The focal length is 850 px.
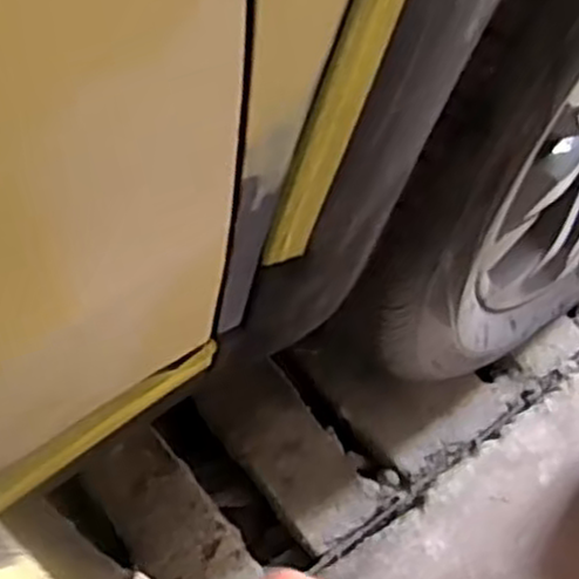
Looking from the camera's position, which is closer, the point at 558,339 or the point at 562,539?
the point at 562,539

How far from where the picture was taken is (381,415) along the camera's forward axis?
1050 millimetres

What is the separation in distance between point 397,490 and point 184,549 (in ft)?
0.86

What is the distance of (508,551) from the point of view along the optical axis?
35.18 inches

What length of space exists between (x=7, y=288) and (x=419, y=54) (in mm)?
225

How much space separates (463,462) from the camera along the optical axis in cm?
97.1

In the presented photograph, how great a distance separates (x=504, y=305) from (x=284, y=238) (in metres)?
0.51

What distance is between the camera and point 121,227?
37.4 cm

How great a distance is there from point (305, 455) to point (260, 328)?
472 mm

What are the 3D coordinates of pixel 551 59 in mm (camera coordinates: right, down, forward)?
(167, -145, 574)

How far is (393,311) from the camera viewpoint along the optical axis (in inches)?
27.89

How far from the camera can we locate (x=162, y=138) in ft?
1.17

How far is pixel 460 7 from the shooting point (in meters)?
0.42

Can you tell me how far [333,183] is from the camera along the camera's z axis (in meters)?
0.47

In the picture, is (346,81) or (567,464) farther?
(567,464)

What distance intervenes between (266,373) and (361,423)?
0.13 metres

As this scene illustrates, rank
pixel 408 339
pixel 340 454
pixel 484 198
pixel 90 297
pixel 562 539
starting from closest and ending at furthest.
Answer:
pixel 90 297, pixel 484 198, pixel 408 339, pixel 562 539, pixel 340 454

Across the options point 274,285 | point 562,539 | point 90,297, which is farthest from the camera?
point 562,539

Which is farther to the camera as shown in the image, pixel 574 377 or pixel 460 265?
pixel 574 377

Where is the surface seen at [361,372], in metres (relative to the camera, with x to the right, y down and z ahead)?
(0.091, 0.105, 1.067)

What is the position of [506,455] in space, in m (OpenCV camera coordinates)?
(0.251, 0.193, 0.974)

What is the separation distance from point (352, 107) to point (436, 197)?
0.685 ft

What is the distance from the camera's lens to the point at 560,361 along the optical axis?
109.9 cm
